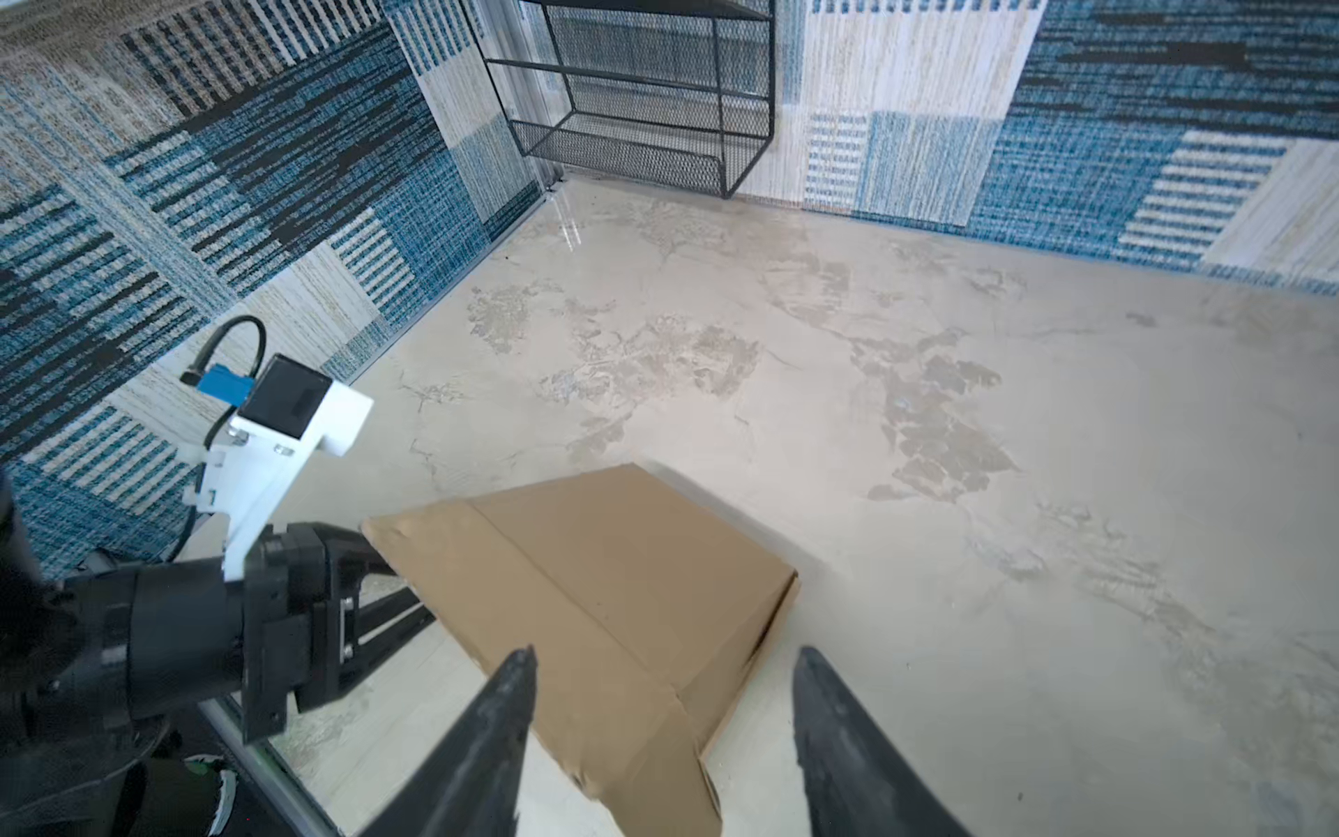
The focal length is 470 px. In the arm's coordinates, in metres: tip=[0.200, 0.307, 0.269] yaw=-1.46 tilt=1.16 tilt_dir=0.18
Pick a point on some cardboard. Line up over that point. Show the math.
Cardboard: at (593, 568)
Going straight down, the gripper lands at: (701, 747)
Error right in the image: about -0.050 m
Error up in the image: about 0.073 m
Image right, in the arm's axes = (cos(yaw), sin(yaw)) = (cos(-1.46), sin(-1.46)) = (0.111, -0.994)
Image up, in the arm's axes = (-sin(yaw), cos(yaw)) = (0.994, 0.111)
Move = error right * image right + error up * image up = -0.050 * (0.111, -0.994) + 0.073 * (0.994, 0.111) = (0.067, 0.058) m
New position = tip + move = (0.200, 0.307) + (0.067, 0.058) = (0.267, 0.365) m
Distance to move = sqrt(0.067^2 + 0.058^2) = 0.089 m
Already lined up (within 0.02 m)? 0.089 >= 0.02, so no
